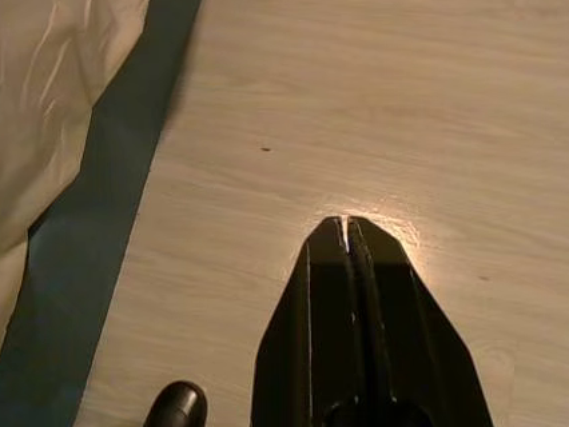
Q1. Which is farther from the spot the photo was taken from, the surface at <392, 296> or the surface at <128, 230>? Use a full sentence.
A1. Depth comparison of the surface at <392, 296> and the surface at <128, 230>: the farther is the surface at <128, 230>.

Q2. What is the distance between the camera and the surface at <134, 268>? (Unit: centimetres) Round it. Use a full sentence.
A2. The range from the camera to the surface at <134, 268> is 73 centimeters.

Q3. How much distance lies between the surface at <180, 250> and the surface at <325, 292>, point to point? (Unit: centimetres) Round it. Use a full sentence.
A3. The actual distance between the surface at <180, 250> and the surface at <325, 292> is close to 66 centimeters.

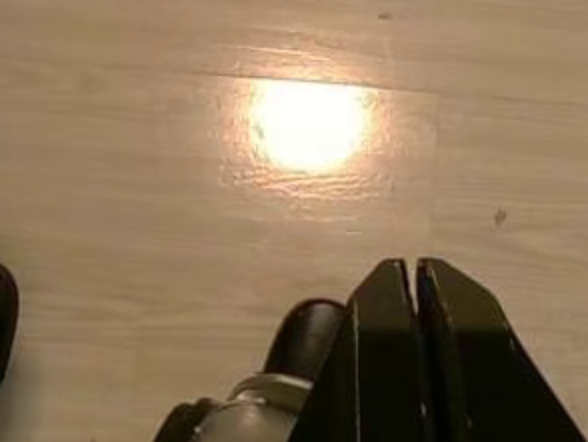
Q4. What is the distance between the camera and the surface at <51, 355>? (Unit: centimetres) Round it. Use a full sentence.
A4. The range from the camera to the surface at <51, 355> is 66 centimeters.

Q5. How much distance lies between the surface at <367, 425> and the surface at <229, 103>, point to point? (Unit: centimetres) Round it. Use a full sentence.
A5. The actual distance between the surface at <367, 425> and the surface at <229, 103> is close to 60 centimeters.

